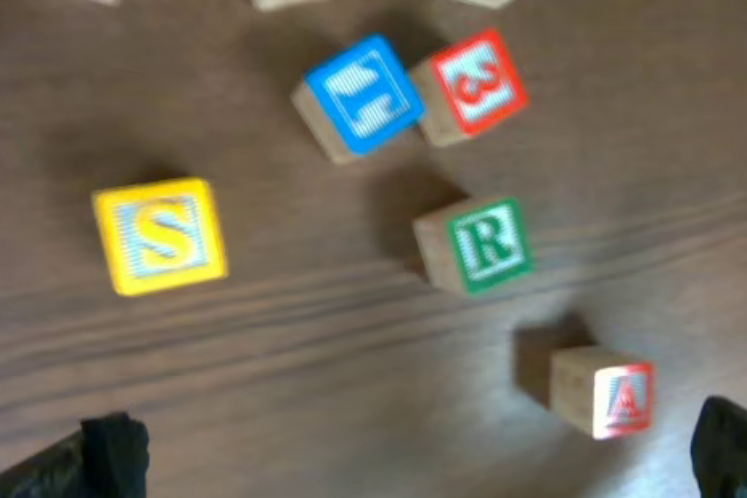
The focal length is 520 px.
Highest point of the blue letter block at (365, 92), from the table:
31 millimeters
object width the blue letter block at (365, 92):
30 millimeters
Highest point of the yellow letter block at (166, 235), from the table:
29 millimeters
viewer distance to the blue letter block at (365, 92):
174 millimeters
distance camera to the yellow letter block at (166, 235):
158 millimeters
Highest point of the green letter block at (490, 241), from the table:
32 millimeters
